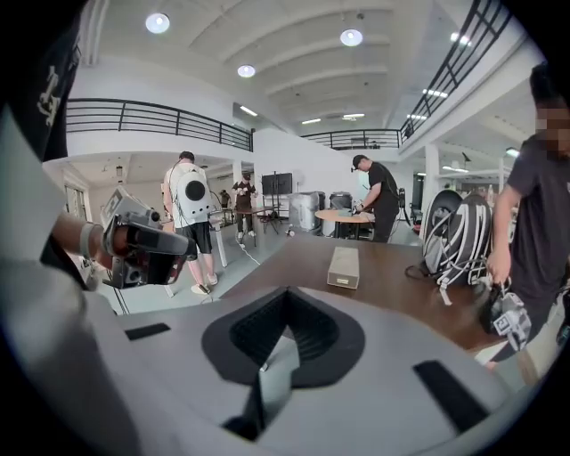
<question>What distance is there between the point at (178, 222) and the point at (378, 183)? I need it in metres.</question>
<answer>2.366 m</answer>
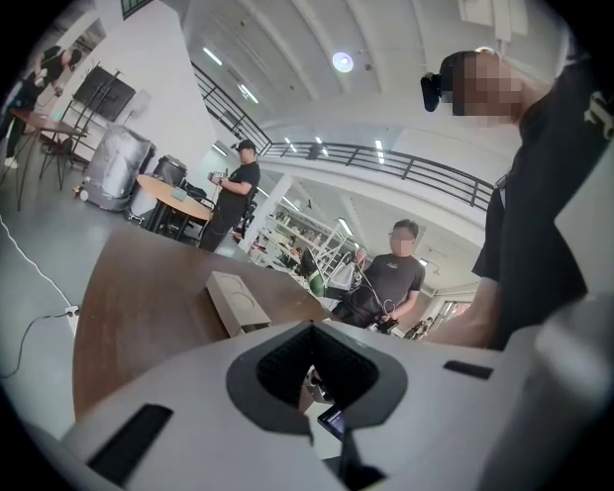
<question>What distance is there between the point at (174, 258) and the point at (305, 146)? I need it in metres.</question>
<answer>4.924 m</answer>
